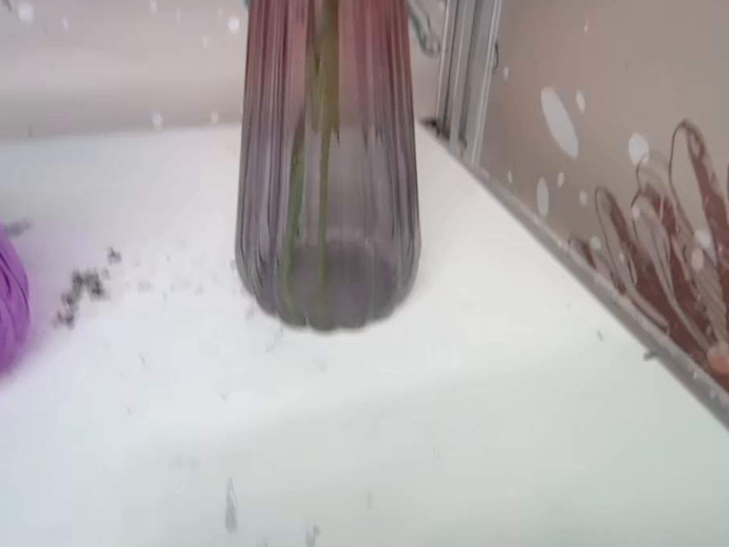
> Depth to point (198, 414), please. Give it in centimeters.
23.9 centimeters
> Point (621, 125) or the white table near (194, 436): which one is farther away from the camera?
Point (621, 125)
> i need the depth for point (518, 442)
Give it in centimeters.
23.4 centimeters
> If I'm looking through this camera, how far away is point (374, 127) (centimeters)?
23.8 centimeters
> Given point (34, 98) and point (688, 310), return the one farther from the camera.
Point (34, 98)
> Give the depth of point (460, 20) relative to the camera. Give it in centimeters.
50.9 centimeters
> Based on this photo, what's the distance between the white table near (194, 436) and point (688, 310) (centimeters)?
29.8 centimeters
